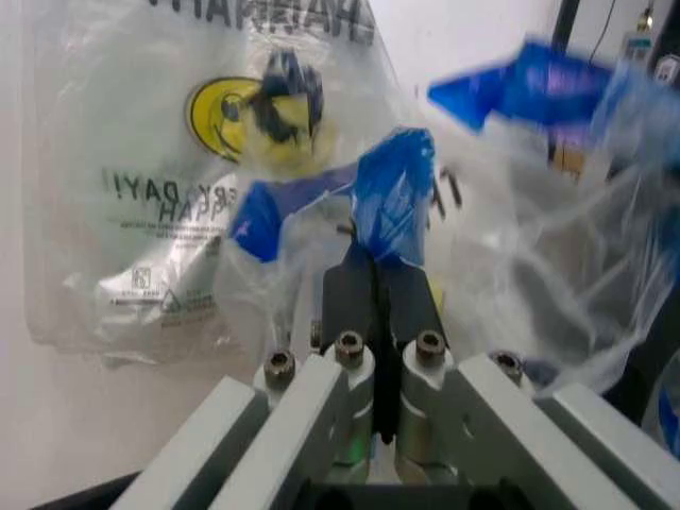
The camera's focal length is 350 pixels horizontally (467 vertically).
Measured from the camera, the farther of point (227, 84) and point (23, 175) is point (227, 84).
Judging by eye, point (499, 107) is 23.6 cm from the camera.
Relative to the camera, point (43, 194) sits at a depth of 25.5 cm.
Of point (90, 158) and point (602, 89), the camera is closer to point (602, 89).
